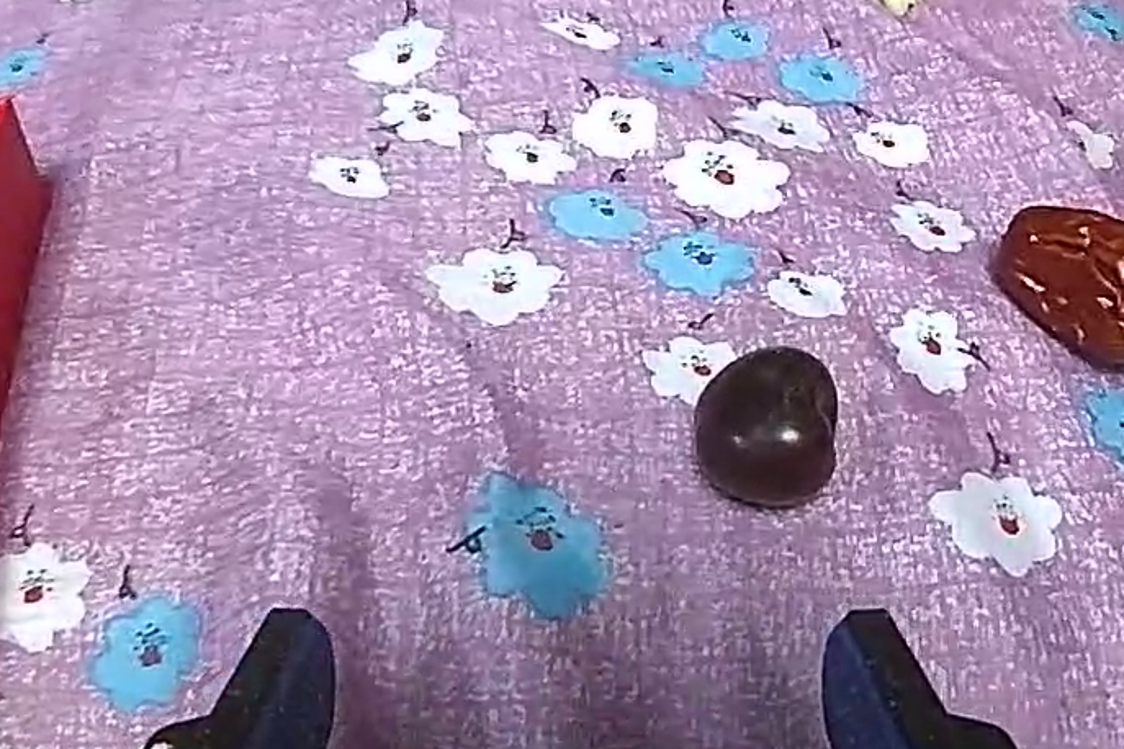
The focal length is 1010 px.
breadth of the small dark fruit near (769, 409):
2.5 centimetres
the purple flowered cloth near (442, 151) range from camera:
24.2 centimetres
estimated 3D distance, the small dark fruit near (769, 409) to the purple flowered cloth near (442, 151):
11.5 centimetres
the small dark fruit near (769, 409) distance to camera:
16.9 centimetres
